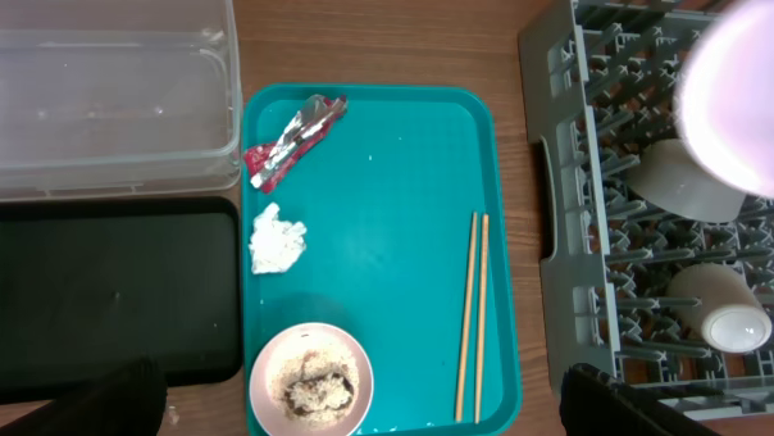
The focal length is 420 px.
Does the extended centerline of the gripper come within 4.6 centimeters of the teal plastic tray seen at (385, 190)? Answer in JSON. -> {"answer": false}
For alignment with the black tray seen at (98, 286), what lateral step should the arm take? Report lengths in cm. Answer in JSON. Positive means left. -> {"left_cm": 27.8}
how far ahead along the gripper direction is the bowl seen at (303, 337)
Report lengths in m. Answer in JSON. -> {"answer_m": 0.268}
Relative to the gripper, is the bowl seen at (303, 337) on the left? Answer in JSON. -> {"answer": true}
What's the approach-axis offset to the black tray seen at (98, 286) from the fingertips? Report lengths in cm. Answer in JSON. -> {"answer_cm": 29.0}
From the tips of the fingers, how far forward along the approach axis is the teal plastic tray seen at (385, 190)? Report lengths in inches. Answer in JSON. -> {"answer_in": 15.7}
